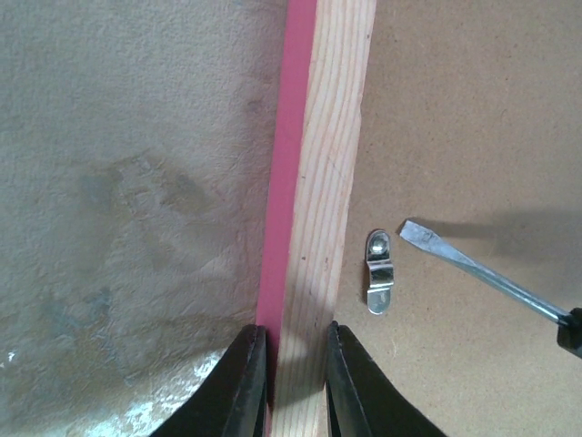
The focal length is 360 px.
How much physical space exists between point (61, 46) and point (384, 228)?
0.09 metres

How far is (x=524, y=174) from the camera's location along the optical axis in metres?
0.12

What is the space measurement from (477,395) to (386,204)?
8.8 cm

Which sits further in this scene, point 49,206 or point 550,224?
point 550,224

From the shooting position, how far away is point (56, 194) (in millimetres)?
78

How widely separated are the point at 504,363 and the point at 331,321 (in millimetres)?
89

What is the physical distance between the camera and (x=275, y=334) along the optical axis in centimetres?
8.6

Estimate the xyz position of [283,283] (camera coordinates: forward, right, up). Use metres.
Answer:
(0.083, -0.002, -0.015)

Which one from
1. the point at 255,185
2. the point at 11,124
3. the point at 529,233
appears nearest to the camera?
the point at 11,124

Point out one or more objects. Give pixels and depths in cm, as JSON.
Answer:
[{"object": "small shiny clip", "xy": [379, 270], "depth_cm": 10.1}, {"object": "back board", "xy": [473, 109], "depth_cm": 10.4}]

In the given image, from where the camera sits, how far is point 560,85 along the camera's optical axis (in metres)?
0.12

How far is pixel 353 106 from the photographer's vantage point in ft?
0.26

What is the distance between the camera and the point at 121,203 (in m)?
0.08

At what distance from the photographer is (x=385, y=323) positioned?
10.7 centimetres

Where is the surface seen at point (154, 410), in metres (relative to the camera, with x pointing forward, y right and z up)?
(0.097, -0.038, -0.052)

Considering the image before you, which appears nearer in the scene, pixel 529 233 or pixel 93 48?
pixel 93 48

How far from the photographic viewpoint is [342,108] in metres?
0.08

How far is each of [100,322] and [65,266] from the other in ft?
0.05
